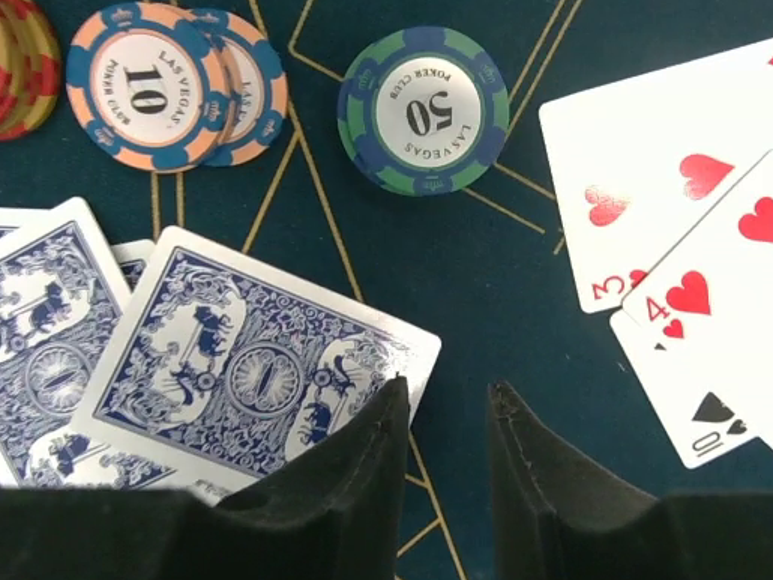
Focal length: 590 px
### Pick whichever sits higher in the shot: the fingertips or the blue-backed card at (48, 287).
The blue-backed card at (48, 287).

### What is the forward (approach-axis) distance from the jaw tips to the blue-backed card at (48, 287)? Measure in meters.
Roughly 0.037m.

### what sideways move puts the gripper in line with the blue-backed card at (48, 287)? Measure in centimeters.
Left 11.8cm.

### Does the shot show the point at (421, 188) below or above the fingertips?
Above.

